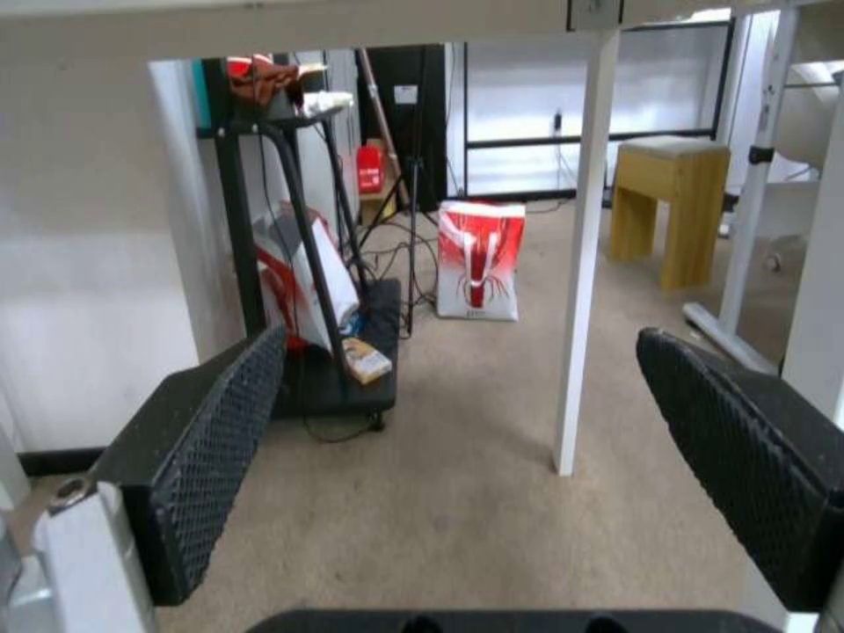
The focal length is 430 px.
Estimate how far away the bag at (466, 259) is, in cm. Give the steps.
Actual size ≈ 26.5 cm
Opposite edges: (438, 258), (516, 262)
Size in the image = √((516 - 438)² + (262 - 258)²) = 78 px
Distance from the camera = focal length · actual size / size in the image = 430 · 26.5 / 78 = 146.1 cm
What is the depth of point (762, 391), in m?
0.088
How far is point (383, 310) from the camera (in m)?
1.414
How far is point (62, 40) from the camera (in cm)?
60.9
